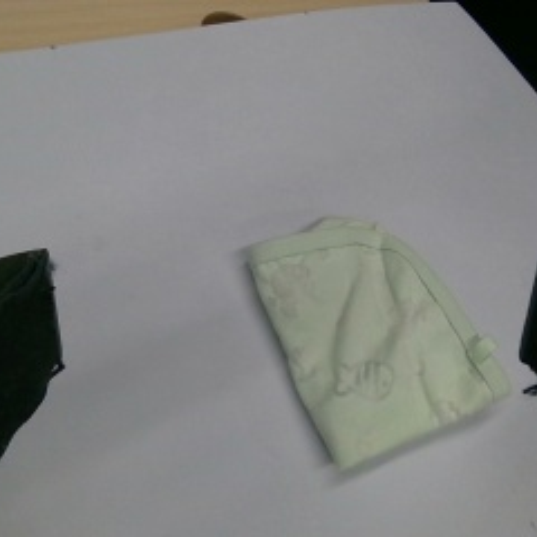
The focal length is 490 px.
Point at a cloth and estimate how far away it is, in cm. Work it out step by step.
Location: (372, 336)
Opposite edges: (323, 220), (426, 436)
Span in pixels = √((426 - 323)² + (436 - 220)²) = 239 px
Real span ≈ 13.0 cm
Depth = focal length × real span / span in pixels = 490 × 13.0 / 239 = 26.7 cm
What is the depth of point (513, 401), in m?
0.289
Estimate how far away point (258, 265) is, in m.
0.262
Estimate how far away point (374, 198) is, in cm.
32.9
